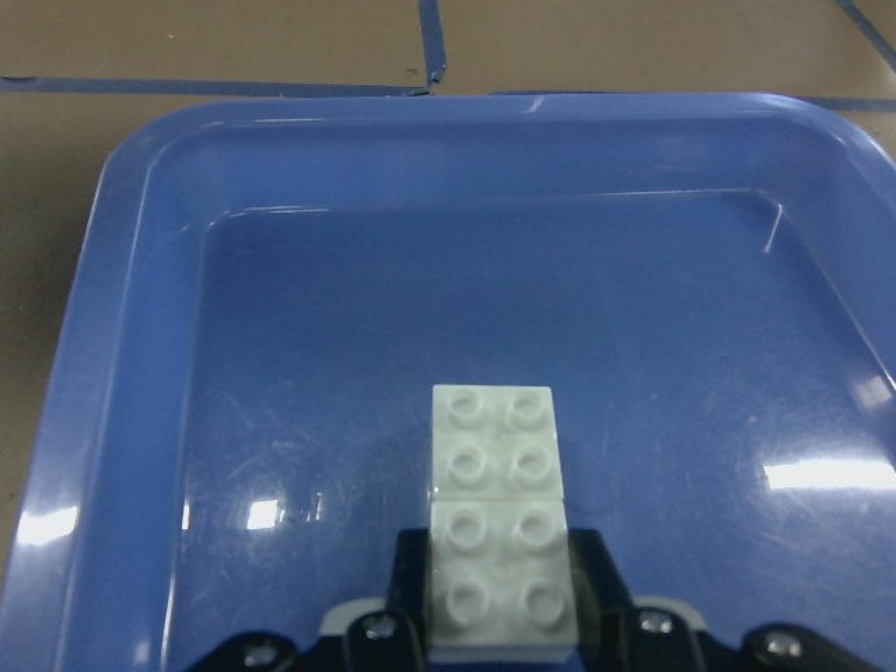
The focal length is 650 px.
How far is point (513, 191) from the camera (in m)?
0.245
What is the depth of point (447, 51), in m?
0.307
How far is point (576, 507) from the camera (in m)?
0.176
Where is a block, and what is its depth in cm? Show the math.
Location: (497, 448)
Opposite edges: (430, 523), (566, 523)
Size in the image = 566 - 430 = 136 px
Actual size ~ 3.2 cm
Distance from the camera = focal length * actual size / size in the image = 650 * 3.2 / 136 = 15.3 cm
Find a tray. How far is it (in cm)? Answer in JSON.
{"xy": [279, 279], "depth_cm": 21.5}
